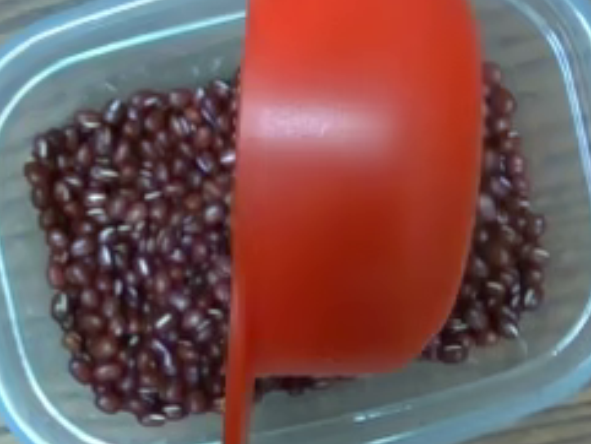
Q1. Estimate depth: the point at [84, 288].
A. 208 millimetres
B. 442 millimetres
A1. A.

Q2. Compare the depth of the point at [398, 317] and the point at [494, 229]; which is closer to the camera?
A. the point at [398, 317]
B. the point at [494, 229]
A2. A.

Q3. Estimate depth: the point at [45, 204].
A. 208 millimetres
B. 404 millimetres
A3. A.

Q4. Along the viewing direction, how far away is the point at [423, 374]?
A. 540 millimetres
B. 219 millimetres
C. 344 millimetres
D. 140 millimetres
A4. B.

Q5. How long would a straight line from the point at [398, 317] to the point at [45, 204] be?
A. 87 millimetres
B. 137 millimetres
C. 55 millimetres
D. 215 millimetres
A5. B.

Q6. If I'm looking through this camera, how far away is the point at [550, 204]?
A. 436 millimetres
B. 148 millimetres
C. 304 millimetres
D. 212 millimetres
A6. D.

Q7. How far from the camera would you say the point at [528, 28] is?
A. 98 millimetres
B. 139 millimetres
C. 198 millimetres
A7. C.

